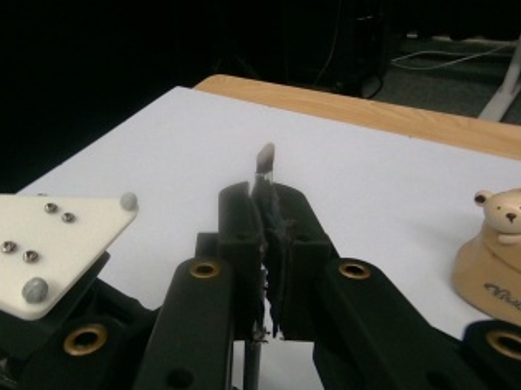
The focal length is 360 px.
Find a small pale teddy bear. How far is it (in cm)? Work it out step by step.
Pixel: (513, 207)
Endpoints: (505, 244), (513, 190)
Apparent size = sqrt((513 - 505)^2 + (244 - 190)^2) = 55 px
Actual size ≈ 3.3 cm
Distance from the camera = focal length * actual size / apparent size = 360 * 3.3 / 55 = 21.6 cm
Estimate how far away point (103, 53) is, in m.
1.19
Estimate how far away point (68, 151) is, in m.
1.17
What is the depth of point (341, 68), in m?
1.61
